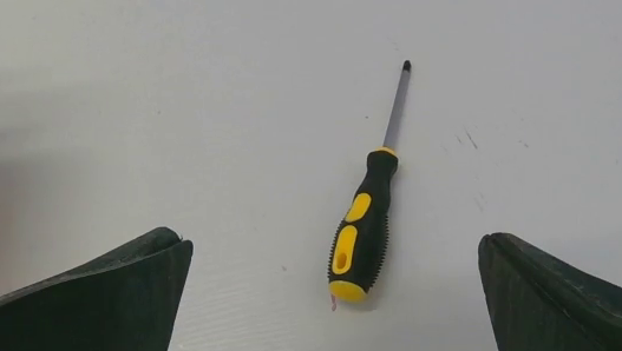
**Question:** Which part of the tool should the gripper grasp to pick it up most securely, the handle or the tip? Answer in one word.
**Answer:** Handle

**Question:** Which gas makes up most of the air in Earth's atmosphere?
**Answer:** Nitrogen

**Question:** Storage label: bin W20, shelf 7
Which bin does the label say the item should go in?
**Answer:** The label says it should go in bin W20.

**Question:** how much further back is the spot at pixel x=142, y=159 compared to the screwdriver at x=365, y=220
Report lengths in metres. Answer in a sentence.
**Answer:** The spot at pixel x=142, y=159 sits 0.072 m further back.

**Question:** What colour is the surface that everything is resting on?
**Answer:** The surface is white.

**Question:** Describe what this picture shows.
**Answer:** A screwdriver with a black and yellow handle lies on a pale surface, with two dark gripper fingers at the lower corners of the view.

